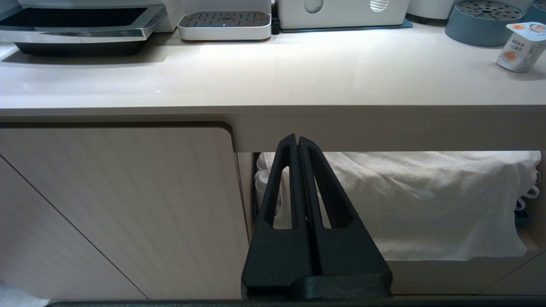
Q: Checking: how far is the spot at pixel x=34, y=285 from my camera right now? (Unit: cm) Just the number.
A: 93
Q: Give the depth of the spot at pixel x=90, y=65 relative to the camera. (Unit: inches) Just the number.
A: 20
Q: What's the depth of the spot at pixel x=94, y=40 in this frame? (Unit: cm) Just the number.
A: 48
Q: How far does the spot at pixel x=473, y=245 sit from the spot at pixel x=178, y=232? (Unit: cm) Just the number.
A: 79
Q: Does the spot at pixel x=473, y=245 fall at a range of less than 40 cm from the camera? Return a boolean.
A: False
